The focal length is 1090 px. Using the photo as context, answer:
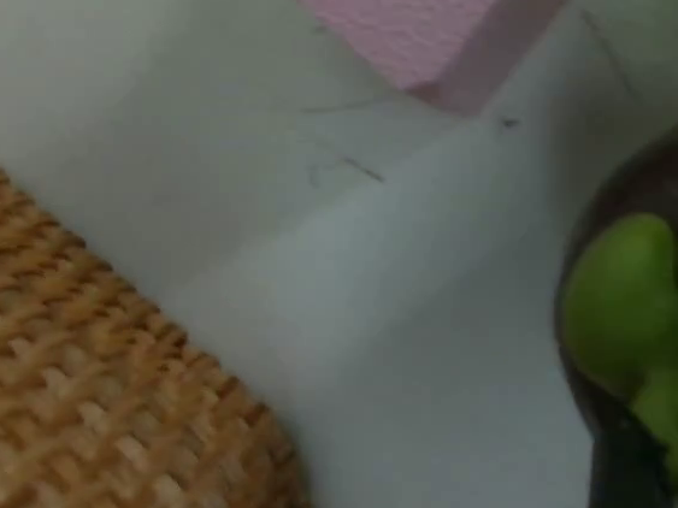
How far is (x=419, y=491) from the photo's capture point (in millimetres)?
183

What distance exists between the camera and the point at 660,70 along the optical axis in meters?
0.17

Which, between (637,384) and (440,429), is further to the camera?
(440,429)

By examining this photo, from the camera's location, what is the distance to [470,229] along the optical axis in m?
0.18

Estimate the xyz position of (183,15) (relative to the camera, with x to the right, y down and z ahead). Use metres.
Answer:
(-0.027, -0.043, 0.199)

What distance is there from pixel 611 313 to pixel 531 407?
0.07 m

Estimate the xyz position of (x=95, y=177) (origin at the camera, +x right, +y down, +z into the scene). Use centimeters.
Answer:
(-4.4, -1.4, 20.9)

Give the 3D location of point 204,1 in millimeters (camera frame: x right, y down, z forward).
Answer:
(-23, -45, 197)

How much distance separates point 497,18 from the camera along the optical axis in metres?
0.15

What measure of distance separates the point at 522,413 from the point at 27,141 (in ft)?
0.35

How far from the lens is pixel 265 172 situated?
194 millimetres

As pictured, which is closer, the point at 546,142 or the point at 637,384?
the point at 637,384

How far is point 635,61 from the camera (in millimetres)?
167

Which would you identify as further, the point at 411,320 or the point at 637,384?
the point at 411,320

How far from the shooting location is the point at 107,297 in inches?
7.47

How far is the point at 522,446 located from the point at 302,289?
0.05 meters

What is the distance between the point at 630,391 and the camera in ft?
0.37

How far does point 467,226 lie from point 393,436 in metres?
0.04

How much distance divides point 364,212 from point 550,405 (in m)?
0.05

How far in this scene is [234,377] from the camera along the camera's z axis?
19.0cm
